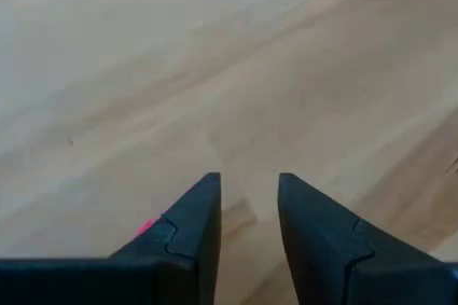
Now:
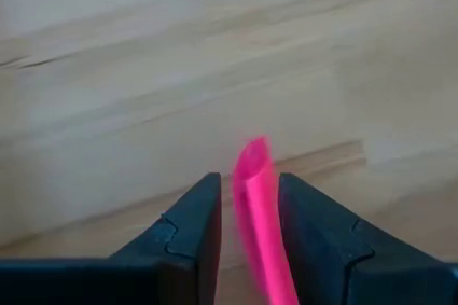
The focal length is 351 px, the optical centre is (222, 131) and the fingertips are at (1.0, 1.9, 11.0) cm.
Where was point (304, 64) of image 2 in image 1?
[179, 138]
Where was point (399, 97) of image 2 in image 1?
[272, 149]
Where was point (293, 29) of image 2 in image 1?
[162, 108]
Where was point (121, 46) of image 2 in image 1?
out of view
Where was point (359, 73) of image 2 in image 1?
[232, 135]
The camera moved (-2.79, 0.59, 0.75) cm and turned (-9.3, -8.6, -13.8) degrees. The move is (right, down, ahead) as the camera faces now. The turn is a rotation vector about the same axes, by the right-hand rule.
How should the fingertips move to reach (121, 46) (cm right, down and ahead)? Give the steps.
Match in image 1: out of view, so can't triangulate
Depth by eye ≈ 13.3 cm
Right of the camera = (x − centre x) × depth / focal length = (121 − 222) × 13.3 / 351 = -3.8 cm
Down from the camera = (y − centre y) × depth / focal length = (46 − 131) × 13.3 / 351 = -3.2 cm
Offset = (right, down, depth) − fingertips = (-3.8, -3.2, 13.3) − (1.0, 1.9, 11.0) = (-4.8, -5.1, 2.3) cm
Would closing now pinch that exact spot? no
